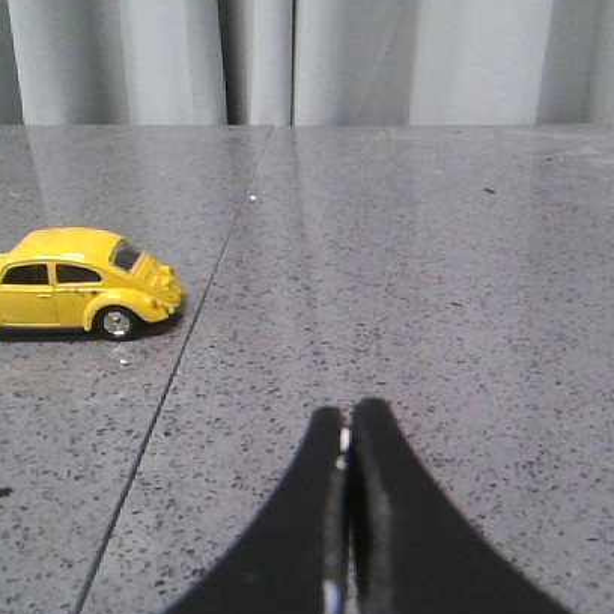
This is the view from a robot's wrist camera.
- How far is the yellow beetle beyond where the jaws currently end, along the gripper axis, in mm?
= 196
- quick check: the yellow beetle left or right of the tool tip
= left
